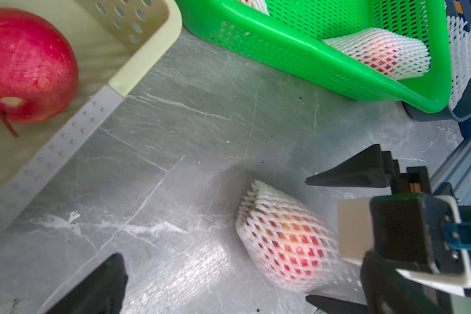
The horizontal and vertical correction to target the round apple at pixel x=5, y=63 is 12 cm to the left and 6 cm up.
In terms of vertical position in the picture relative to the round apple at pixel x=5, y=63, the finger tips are further down.
